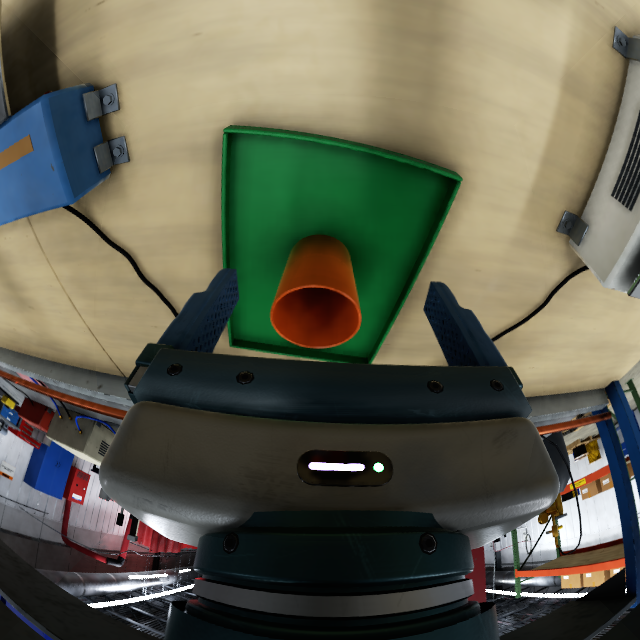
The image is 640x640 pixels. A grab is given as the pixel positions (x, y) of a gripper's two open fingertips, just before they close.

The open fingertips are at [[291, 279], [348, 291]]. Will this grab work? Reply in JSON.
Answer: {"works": false, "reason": "too_narrow"}

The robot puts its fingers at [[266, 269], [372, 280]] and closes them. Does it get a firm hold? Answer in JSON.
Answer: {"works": true}

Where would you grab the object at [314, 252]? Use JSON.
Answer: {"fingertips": [[266, 291], [368, 298]]}

